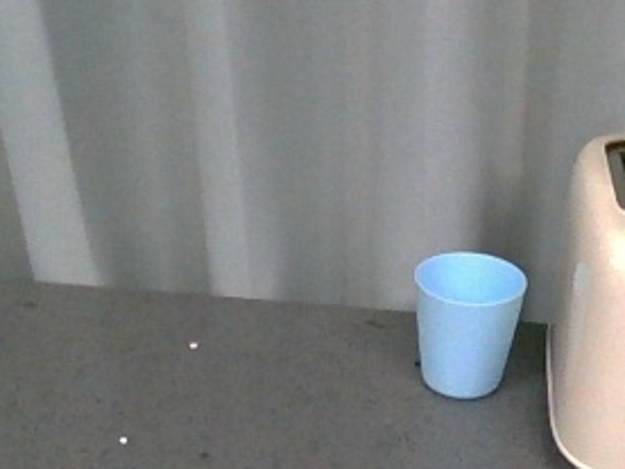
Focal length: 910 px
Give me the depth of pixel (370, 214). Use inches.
About 28.7 in
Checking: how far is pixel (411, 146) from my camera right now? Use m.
About 0.688 m
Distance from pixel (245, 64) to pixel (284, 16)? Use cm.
About 4.4 cm
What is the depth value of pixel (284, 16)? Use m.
About 0.684 m
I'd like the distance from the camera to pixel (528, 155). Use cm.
About 70.1 cm
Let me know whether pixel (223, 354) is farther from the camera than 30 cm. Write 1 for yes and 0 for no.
1
